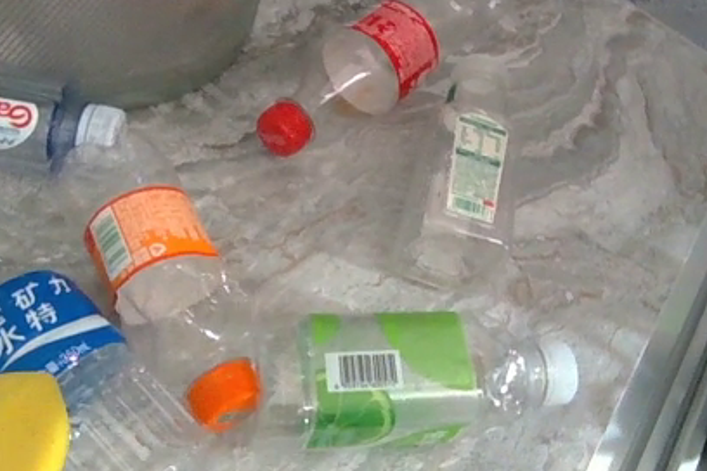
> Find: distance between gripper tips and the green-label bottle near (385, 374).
roughly 214 mm
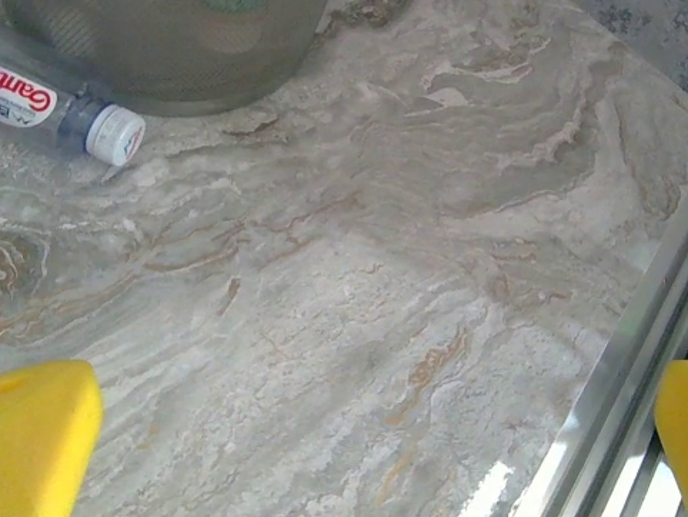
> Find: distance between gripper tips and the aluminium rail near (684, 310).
roughly 403 mm
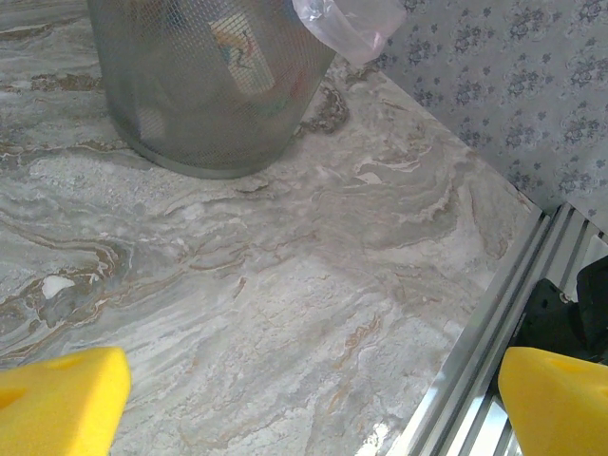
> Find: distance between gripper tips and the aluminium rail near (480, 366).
roughly 376 mm
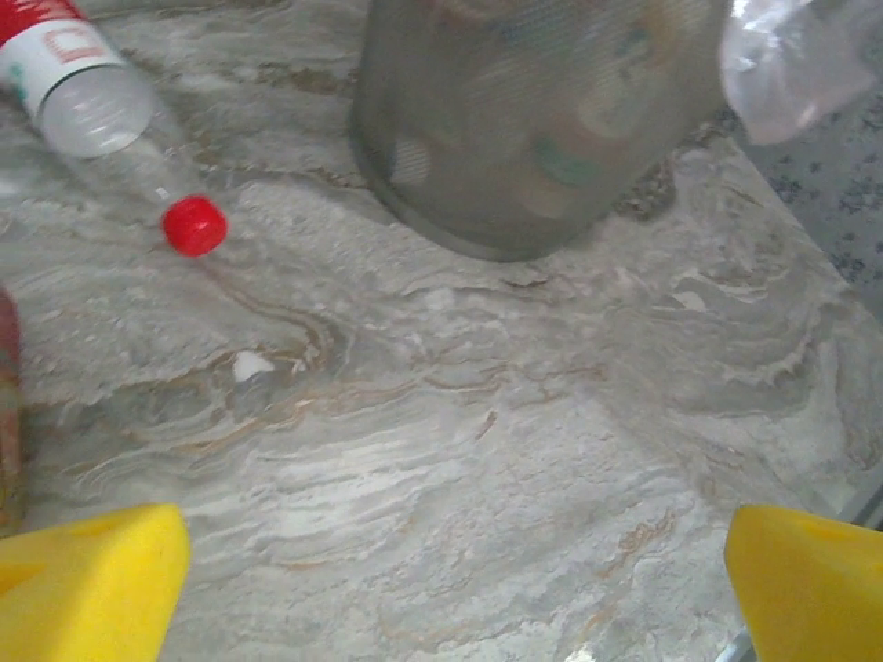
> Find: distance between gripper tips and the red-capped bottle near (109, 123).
roughly 338 mm
